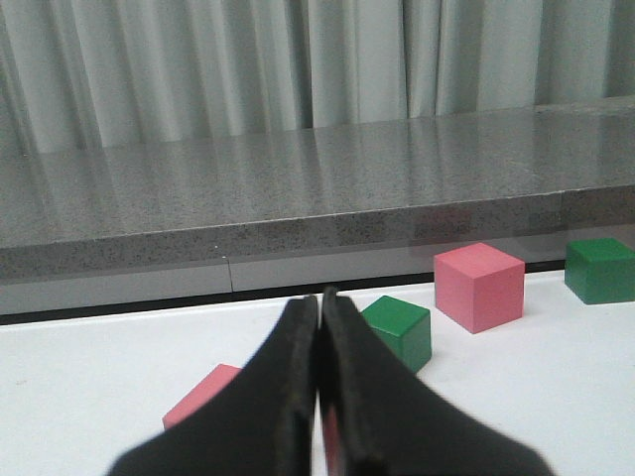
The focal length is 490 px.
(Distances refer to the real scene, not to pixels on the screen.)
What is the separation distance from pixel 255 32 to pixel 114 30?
1.035 feet

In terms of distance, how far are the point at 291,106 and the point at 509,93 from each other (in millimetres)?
516

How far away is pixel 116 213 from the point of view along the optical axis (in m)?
0.617

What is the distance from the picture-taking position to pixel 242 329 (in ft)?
1.673

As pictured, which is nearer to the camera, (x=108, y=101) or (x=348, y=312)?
(x=348, y=312)

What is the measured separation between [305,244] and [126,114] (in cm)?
80.8

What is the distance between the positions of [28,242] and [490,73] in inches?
40.07

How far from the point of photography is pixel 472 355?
1.414 feet

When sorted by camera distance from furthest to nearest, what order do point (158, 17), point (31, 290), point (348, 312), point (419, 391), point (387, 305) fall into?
point (158, 17) > point (31, 290) > point (387, 305) > point (348, 312) > point (419, 391)

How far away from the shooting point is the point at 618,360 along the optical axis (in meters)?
0.404

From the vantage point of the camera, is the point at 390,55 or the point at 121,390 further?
the point at 390,55

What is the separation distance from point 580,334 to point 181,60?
984 mm

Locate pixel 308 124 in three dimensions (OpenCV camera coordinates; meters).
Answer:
(-0.024, -0.225, 1.173)

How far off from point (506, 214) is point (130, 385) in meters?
0.408

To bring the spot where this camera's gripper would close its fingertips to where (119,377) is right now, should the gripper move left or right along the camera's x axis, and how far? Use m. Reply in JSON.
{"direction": "left", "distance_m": 0.183}

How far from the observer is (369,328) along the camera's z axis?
0.095 m

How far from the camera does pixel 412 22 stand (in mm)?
1101

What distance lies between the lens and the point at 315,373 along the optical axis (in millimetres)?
98

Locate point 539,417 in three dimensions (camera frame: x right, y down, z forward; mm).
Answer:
(160, 144, 356)

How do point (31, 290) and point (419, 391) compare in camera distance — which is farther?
point (31, 290)

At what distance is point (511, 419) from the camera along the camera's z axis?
0.357 m

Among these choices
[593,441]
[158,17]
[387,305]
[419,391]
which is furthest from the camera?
[158,17]

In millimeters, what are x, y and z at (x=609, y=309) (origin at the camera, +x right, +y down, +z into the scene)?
(279, 88, 473)

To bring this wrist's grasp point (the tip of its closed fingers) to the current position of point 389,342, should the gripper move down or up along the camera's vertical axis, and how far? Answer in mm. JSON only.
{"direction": "down", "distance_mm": 67}

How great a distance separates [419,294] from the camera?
53.8 centimetres

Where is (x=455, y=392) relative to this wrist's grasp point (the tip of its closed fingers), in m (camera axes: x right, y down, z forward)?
(0.110, 0.105, 0.274)

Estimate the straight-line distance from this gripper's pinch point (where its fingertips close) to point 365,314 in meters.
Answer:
0.310
